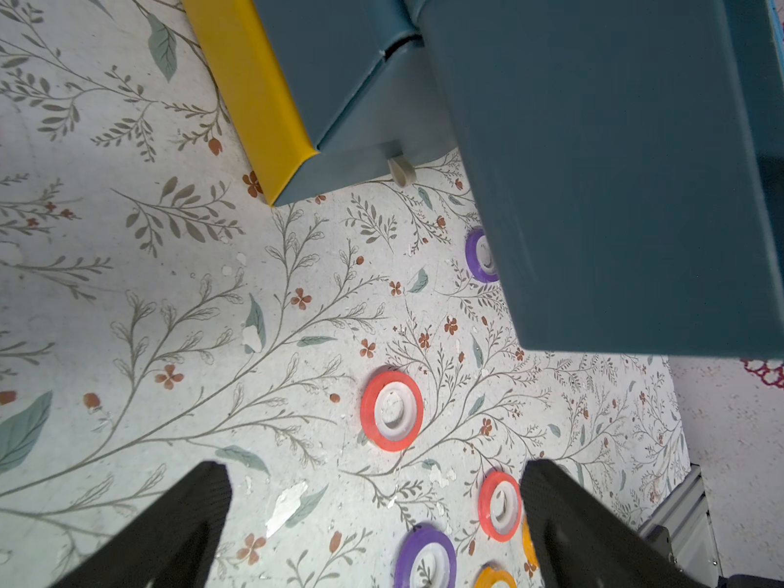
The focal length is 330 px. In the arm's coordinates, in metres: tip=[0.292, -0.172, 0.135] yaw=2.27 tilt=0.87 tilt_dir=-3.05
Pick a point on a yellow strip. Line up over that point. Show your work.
Yellow strip: pixel (226, 23)
Where the gripper would land: (265, 419)
Gap right in the picture ≈ -0.048 m
Gap up in the picture ≈ 0.197 m
Picture right, in the arm's axes = (cos(yaw), sin(yaw)) = (cos(2.27), sin(2.27)) = (-0.644, 0.765)
Picture up, in the arm's axes = (-sin(yaw), cos(yaw)) = (-0.765, -0.644)
Move = gap right · picture right + gap up · picture up = -0.048 · (-0.644, 0.765) + 0.197 · (-0.765, -0.644) = (-0.120, -0.164) m
New position = tip + move = (0.292, -0.172) + (-0.120, -0.164) = (0.172, -0.336) m
Distance to move = √((-0.120)² + (-0.164)²) = 0.203 m
Lined up to begin with (within 0.02 m)? 0.203 ≥ 0.02, so no
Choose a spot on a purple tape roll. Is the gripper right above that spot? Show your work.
Purple tape roll: pixel (425, 535)
Where the gripper would land: (265, 419)
Gap right in the picture ≈ 0.125 m
Gap up in the picture ≈ -0.089 m
Picture right, in the arm's axes = (cos(yaw), sin(yaw)) = (cos(2.27), sin(2.27)) = (-0.644, 0.765)
Picture up, in the arm's axes = (-sin(yaw), cos(yaw)) = (-0.765, -0.644)
Move = gap right · picture right + gap up · picture up = 0.125 · (-0.644, 0.765) + (-0.089) · (-0.765, -0.644) = (-0.012, 0.153) m
New position = tip + move = (0.292, -0.172) + (-0.012, 0.153) = (0.280, -0.019) m
Distance to move = √((-0.012)² + 0.153²) = 0.153 m
Lined up (within 0.02 m)? 0.153 ≥ 0.02, so no
